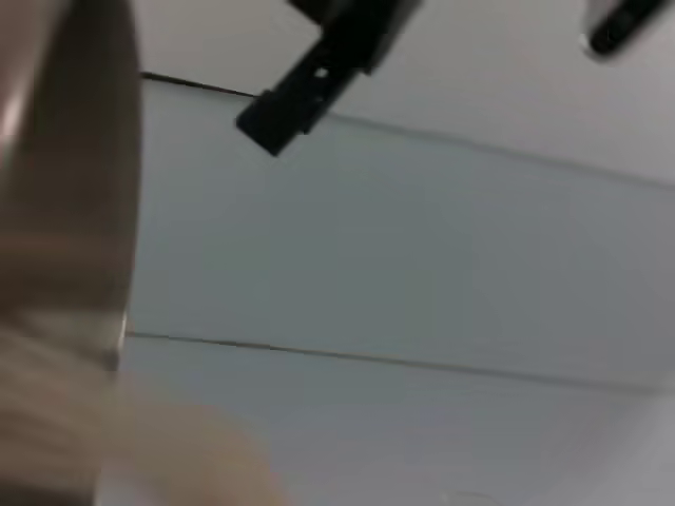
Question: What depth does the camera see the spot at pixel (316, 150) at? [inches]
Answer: It's 24.7 in away.

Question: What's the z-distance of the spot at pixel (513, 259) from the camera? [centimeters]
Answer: Roughly 61.7 cm.

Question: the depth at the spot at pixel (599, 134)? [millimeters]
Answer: Looks like 655 mm.

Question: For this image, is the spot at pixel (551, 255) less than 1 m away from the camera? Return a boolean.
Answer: True

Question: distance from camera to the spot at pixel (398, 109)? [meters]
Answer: Approximately 0.637 m.

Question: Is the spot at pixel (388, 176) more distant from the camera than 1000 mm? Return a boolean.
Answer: False

